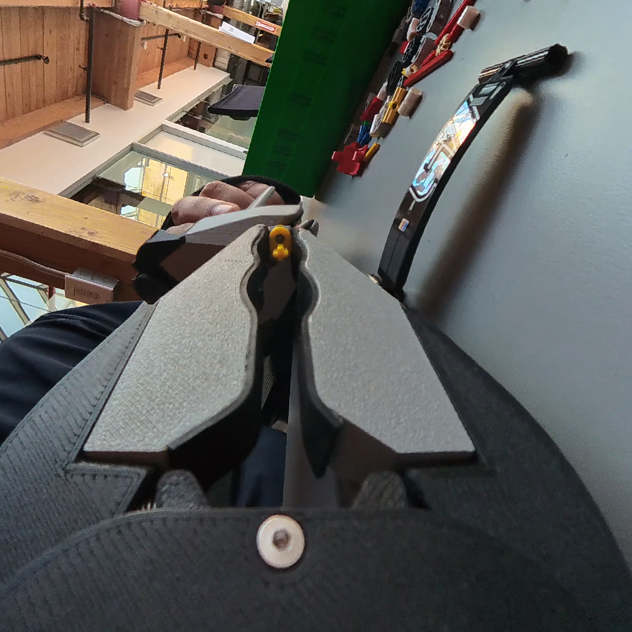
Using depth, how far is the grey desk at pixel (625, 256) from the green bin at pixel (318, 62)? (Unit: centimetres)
38.0 cm.
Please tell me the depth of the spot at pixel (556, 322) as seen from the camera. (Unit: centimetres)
10.3 cm.
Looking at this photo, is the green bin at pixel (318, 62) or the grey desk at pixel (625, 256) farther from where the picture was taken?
The green bin.
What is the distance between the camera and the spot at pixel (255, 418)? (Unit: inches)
3.2 in.
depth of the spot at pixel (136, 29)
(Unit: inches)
168.2 in.
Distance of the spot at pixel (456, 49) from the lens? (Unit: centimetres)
20.7 cm.
